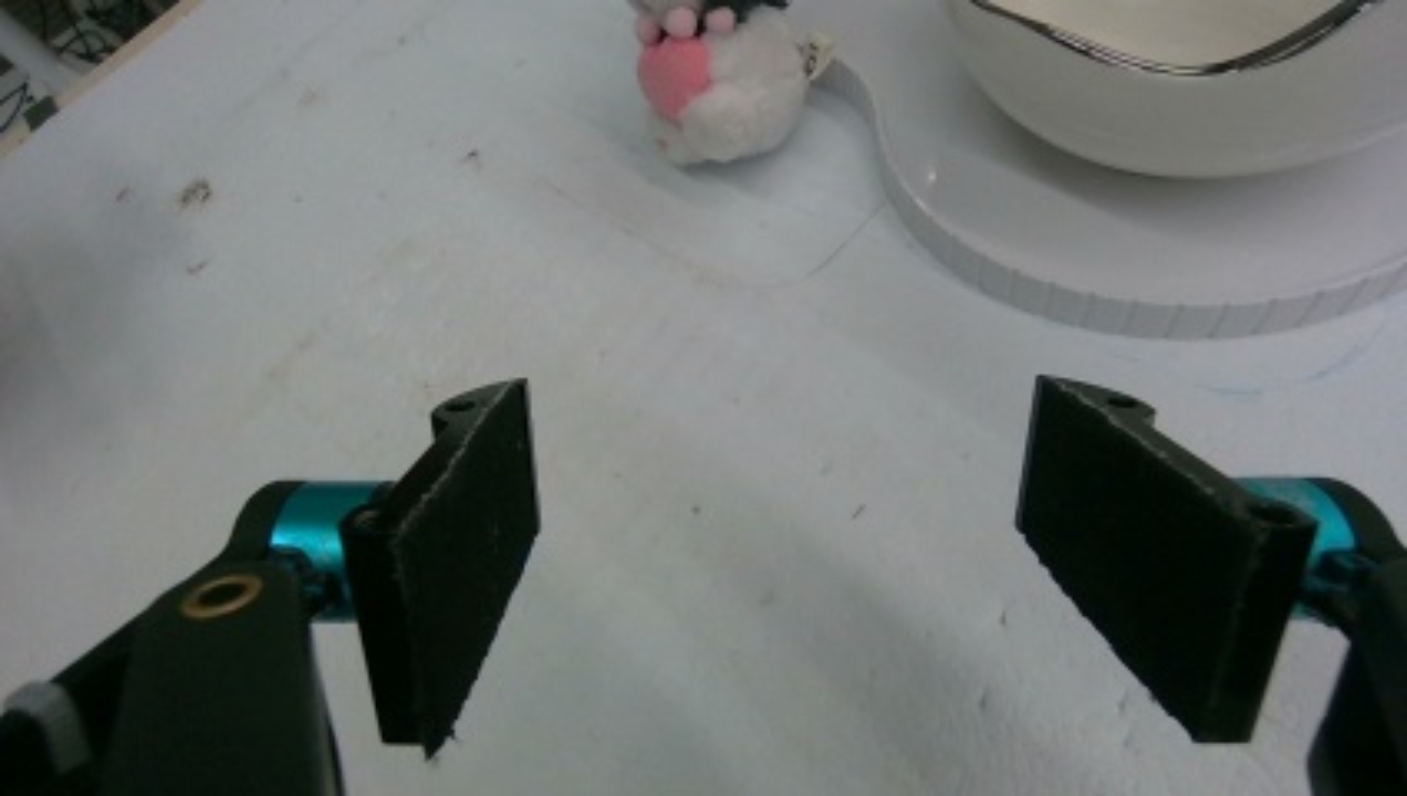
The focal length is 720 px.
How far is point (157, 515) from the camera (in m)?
0.253
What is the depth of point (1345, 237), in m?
0.178
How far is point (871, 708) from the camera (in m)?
0.167
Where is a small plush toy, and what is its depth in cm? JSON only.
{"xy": [721, 67], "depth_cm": 22.3}
